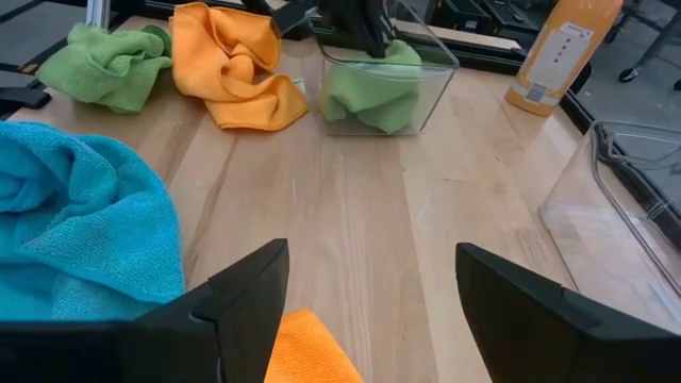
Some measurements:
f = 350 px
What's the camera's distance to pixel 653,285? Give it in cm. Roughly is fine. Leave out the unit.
25
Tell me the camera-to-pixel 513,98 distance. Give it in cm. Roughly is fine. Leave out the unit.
53
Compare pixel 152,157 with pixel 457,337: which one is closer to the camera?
pixel 457,337
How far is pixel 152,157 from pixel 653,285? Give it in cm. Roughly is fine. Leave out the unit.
44
